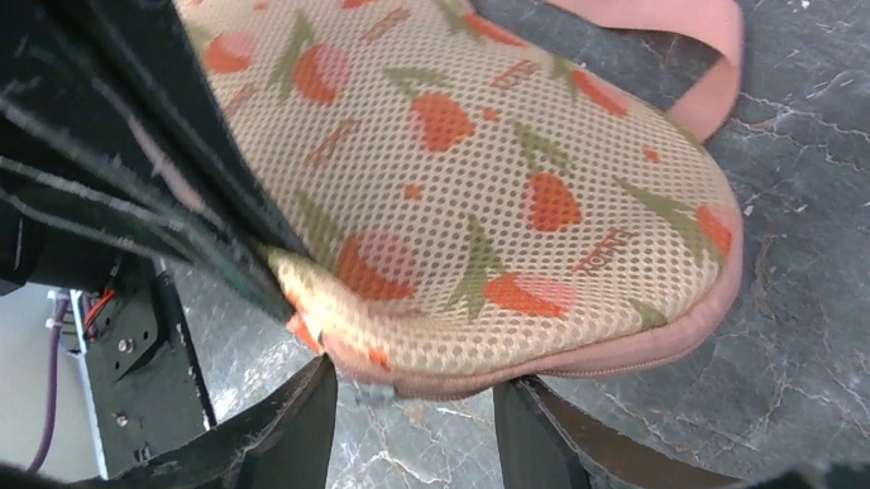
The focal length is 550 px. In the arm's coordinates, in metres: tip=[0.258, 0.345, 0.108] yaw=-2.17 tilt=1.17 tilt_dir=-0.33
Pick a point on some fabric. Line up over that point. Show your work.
Fabric: at (510, 209)
Where the gripper would land: (413, 366)
Error right in the picture ≈ 0.024 m
Error up in the picture ≈ 0.046 m
Picture right, in the arm's axes = (cos(yaw), sin(yaw)) = (cos(-2.17), sin(-2.17)) = (-0.564, -0.826)
Picture up, in the arm's axes = (-sin(yaw), cos(yaw)) = (0.826, -0.564)
Move = error right × picture right + error up × picture up = 0.024 × (-0.564, -0.826) + 0.046 × (0.826, -0.564) = (0.024, -0.046) m
New position = tip + move = (0.258, 0.345) + (0.024, -0.046) = (0.282, 0.299) m
Length of the move = √(0.024² + (-0.046)²) = 0.052 m
Lined up before moving (within 0.02 m)? 0.052 ≥ 0.02, so no
